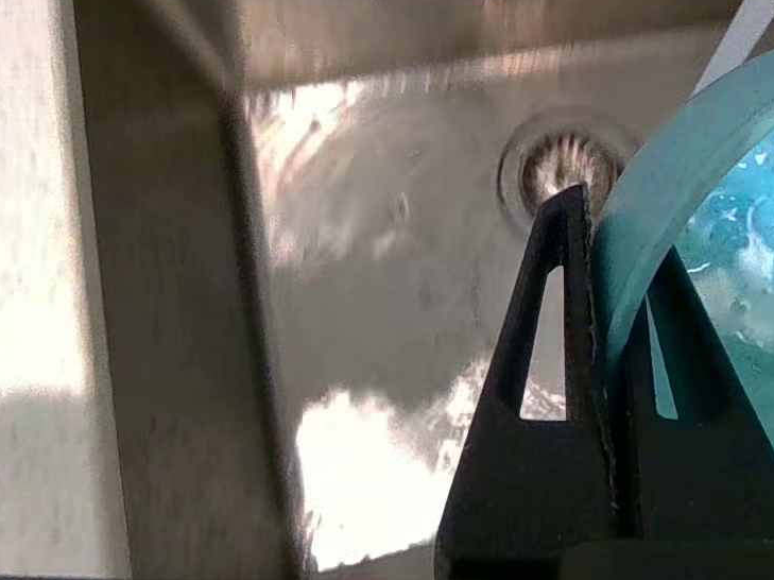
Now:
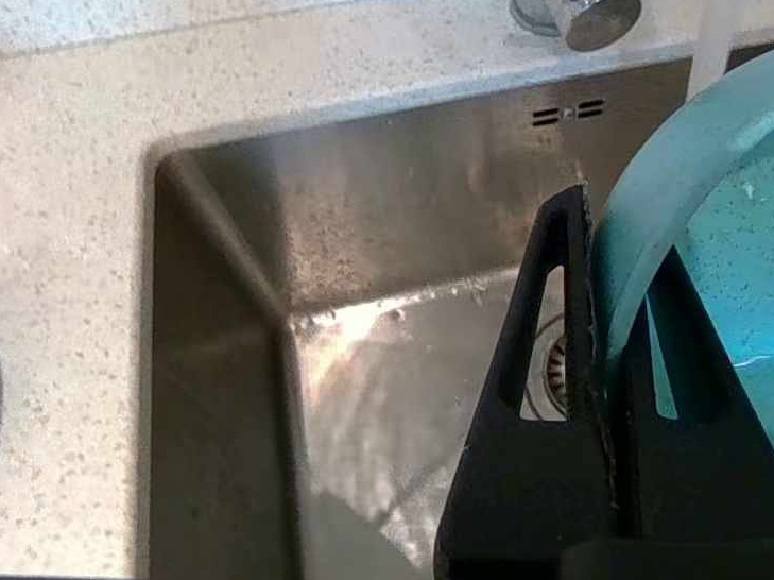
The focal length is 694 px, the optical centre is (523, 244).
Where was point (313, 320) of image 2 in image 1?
[271, 97]
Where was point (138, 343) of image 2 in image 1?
[70, 147]
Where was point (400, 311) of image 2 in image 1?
[370, 96]
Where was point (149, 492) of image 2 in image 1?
[102, 317]
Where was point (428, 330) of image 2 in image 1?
[397, 120]
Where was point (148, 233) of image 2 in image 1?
[65, 3]
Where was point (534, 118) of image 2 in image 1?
out of view
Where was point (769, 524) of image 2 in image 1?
on the gripper
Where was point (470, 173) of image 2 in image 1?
out of view
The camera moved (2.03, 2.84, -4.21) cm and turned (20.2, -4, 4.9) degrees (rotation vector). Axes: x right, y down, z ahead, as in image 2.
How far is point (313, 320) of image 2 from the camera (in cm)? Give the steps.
Match in image 1: (271, 97)
Lens distortion: small
Corrected for the turn = (271, 97) rotated by (-20.2, 4, -4.9) degrees = (325, 364)
Shift in y = 364 − 320 = 44 px
Pixels from centre = 364 − 244 = 120 px
Depth = (focal length × move down − pixels from centre × move ahead) / shift = (694 × 2.84 − 120 × (-4.21)) / 44 = (1970.96 − (-505.2)) / 44 = 2476.16 / 44 = 56.3 cm
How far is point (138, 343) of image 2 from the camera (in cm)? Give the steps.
Match in image 1: (70, 147)
Lens distortion: small
Corrected for the turn = (70, 147) rotated by (-20.2, 4, -4.9) degrees = (131, 430)
Shift in y = 430 − 343 = 87 px
Pixels from centre = 430 − 244 = 186 px
Depth = (focal length × move down − pixels from centre × move ahead) / shift = (694 × 2.84 − 186 × (-4.21)) / 87 = (1970.96 − (-783.06)) / 87 = 2754.02 / 87 = 31.7 cm
